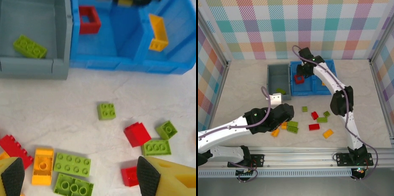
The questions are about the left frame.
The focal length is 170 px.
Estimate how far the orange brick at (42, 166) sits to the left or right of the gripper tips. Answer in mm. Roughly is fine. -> 61 mm to the left
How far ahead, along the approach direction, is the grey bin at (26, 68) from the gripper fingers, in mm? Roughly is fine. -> 232 mm
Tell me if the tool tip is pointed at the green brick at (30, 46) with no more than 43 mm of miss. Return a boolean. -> False
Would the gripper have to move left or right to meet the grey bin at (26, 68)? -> Left
